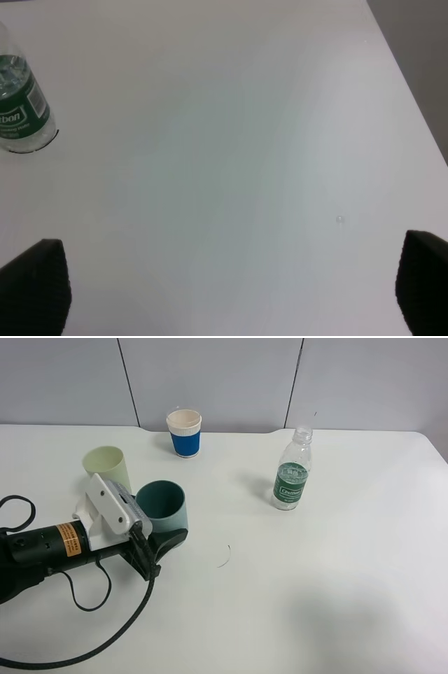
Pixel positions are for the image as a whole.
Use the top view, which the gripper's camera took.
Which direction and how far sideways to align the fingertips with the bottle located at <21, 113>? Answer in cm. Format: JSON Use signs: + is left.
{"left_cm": 18.8}
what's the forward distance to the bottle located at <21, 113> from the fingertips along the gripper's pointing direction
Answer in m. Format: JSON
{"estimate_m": 0.283}
